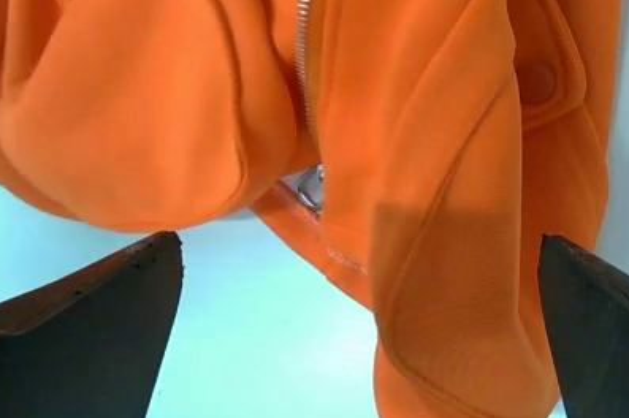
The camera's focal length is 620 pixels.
* **the snap button located at column 537, row 83 L-R distance from jaws:** 0.061 m to the right
* **the snap button located at column 537, row 83 approach-axis distance ahead of gripper:** 0.086 m
* **forward end effector travel left to the orange jacket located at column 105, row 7:** 0.125 m
* **left or right from the gripper to the orange jacket:** left
